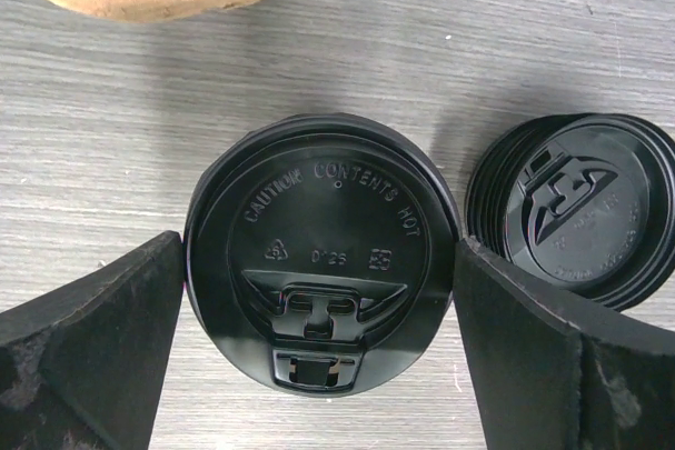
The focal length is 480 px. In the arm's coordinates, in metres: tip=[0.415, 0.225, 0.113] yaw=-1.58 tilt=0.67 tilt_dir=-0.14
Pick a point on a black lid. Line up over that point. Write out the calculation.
Black lid: pixel (317, 250)
Where the gripper would land: (318, 247)
Error right in the picture ~ -0.001 m
Error up in the picture ~ 0.002 m
Picture right, in the arm's axes = (cos(yaw), sin(yaw)) = (cos(-1.58), sin(-1.58)) = (-0.009, -1.000)
Picture up, in the arm's axes = (-sin(yaw), cos(yaw)) = (1.000, -0.009)
Move = error right * picture right + error up * picture up = -0.001 * (-0.009, -1.000) + 0.002 * (1.000, -0.009) = (0.002, 0.001) m
Goal = tip + move = (0.415, 0.225) + (0.002, 0.001) = (0.417, 0.226) m
Distance to move = sqrt(0.002**2 + 0.001**2) = 0.002 m
Lined up already (within 0.02 m)? 0.002 < 0.02, so yes
